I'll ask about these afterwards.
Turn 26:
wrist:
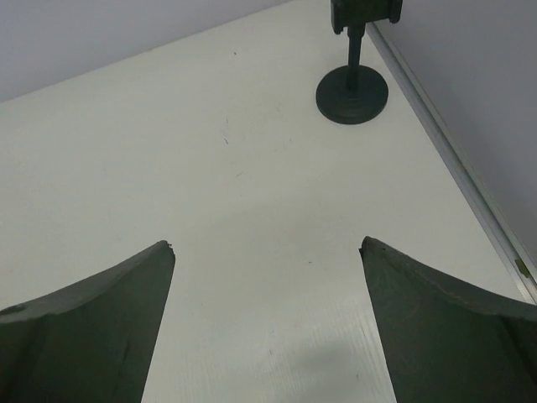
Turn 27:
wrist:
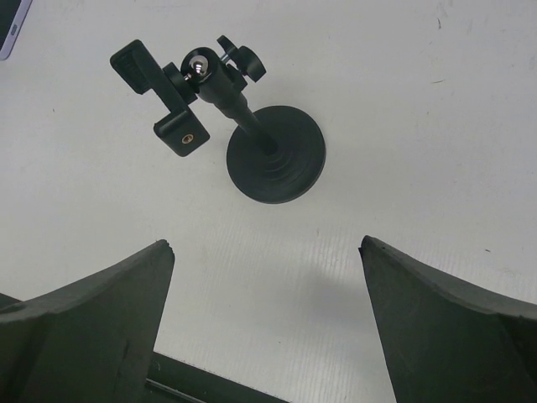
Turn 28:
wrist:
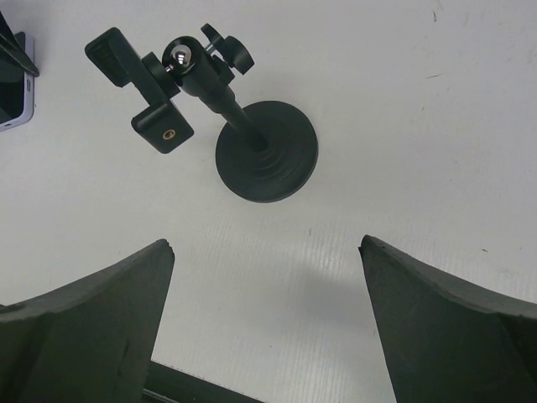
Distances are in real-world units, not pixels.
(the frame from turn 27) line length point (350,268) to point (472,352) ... 25.9 centimetres
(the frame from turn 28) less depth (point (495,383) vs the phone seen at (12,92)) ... point (495,383)
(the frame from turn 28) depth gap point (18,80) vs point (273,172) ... 13.4 centimetres
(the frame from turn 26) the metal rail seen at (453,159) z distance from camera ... 46.7 centimetres
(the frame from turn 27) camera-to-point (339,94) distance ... 36.2 centimetres
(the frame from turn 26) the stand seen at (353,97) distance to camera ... 50.6 centimetres
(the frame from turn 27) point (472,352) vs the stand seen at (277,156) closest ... point (472,352)
